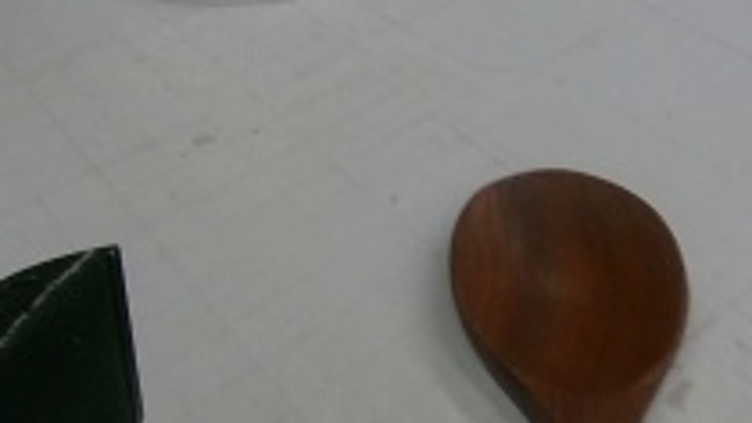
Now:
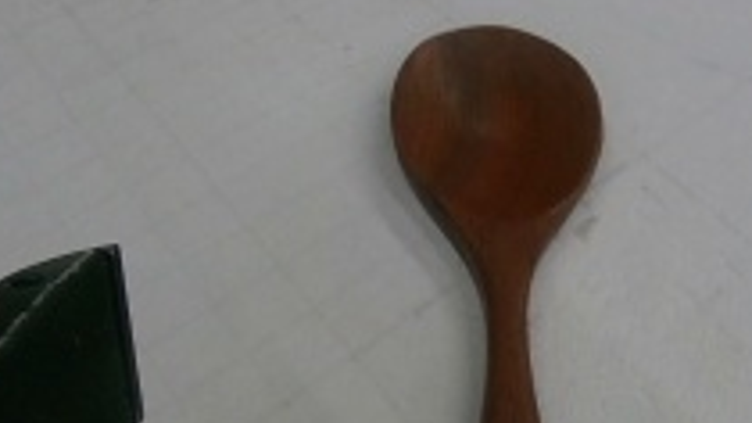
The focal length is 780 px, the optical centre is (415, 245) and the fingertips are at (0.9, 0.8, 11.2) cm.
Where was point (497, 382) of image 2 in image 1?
out of view
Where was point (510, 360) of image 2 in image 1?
out of view
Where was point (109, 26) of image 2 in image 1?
[138, 186]
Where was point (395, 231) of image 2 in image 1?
[464, 408]
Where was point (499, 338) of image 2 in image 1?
out of view
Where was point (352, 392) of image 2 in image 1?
out of view
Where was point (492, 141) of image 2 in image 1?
[564, 298]
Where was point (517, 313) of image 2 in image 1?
out of view
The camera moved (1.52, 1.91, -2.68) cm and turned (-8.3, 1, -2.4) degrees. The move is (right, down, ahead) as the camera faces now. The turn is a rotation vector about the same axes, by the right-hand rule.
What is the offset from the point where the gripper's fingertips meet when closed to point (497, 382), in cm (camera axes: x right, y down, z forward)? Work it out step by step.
Match in image 1: out of view, so can't triangulate
Depth by eye ≈ 21.1 cm
Right of the camera = (x - centre x) × depth / focal length = (497 - 415) × 21.1 / 780 = 2.2 cm
Down from the camera = (y - centre y) × depth / focal length = (382 - 245) × 21.1 / 780 = 3.7 cm
From the fingertips = (right, down, depth) - fingertips = (2.2, 3.7, 21.1) - (0.9, 0.8, 11.2) = (1.3, 2.9, 9.9) cm
Is that point where the fingertips would close? no
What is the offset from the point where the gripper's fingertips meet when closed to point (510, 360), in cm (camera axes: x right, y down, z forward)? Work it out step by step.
Match in image 1: out of view, so can't triangulate
Depth by eye ≈ 21.4 cm
Right of the camera = (x - centre x) × depth / focal length = (510 - 415) × 21.4 / 780 = 2.6 cm
Down from the camera = (y - centre y) × depth / focal length = (360 - 245) × 21.4 / 780 = 3.2 cm
From the fingertips = (right, down, depth) - fingertips = (2.6, 3.2, 21.4) - (0.9, 0.8, 11.2) = (1.7, 2.4, 10.2) cm
Is that point where the fingertips would close? no
